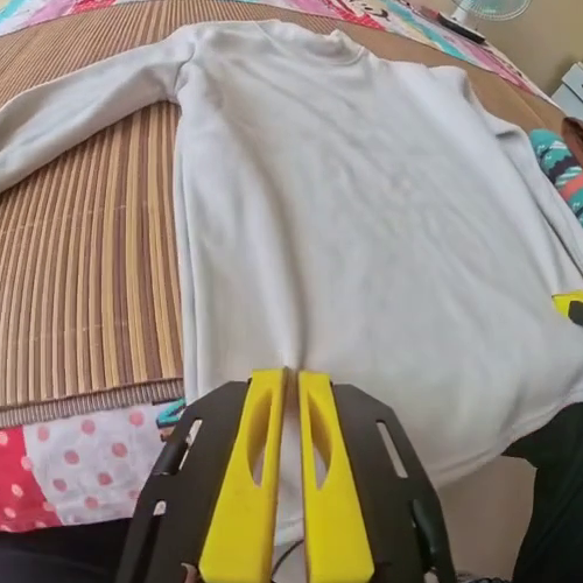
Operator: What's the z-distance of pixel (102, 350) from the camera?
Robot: 18.0 cm.
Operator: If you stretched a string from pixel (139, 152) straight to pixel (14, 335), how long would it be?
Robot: 18.5 cm.
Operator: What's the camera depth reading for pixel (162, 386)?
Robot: 17.8 cm.
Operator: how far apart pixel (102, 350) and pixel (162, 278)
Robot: 6.1 cm.
